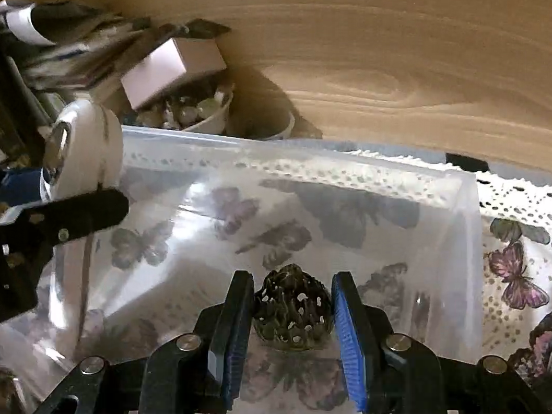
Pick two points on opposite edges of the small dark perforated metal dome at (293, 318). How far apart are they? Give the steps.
Actual size ~ 3.3 cm
Opposite edges: (293, 263), (293, 351)
Size in the image = 351 - 263 = 88 px
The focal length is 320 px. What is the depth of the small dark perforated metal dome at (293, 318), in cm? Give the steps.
Depth = focal length * actual size / size in the image = 320 * 3.3 / 88 = 12.0 cm
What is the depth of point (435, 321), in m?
0.164
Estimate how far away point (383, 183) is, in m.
0.239
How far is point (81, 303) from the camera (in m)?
0.141
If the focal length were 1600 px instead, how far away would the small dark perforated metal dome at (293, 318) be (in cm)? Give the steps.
Depth = focal length * actual size / size in the image = 1600 * 3.3 / 88 = 60.0 cm
